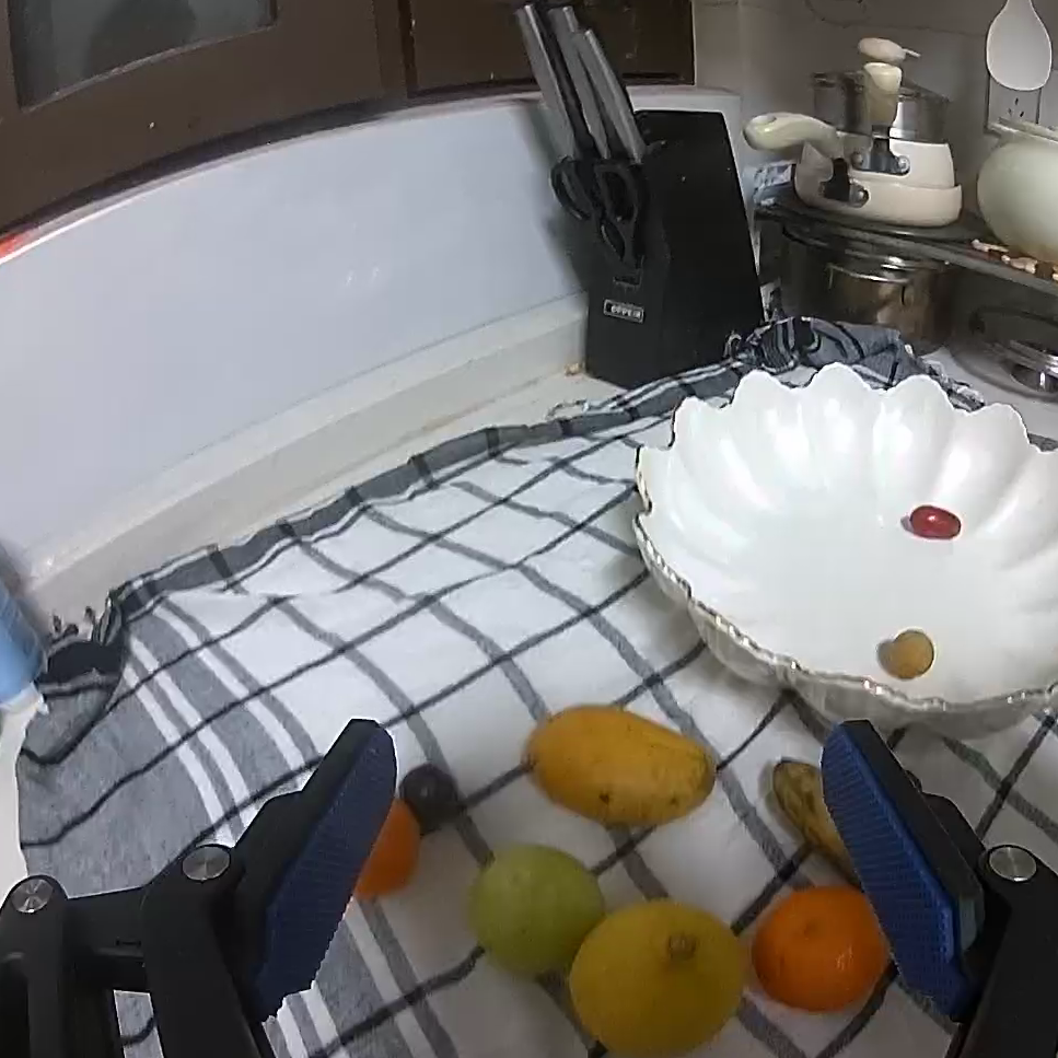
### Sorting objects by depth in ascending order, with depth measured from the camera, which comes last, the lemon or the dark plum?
the dark plum

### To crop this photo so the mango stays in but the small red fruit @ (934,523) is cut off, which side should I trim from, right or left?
right

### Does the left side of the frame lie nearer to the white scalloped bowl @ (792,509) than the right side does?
no

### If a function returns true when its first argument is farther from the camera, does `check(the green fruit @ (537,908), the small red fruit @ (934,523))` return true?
no

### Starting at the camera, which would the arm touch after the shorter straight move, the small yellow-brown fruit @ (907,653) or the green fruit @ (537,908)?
the green fruit

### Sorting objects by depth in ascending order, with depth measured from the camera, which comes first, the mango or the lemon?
the lemon

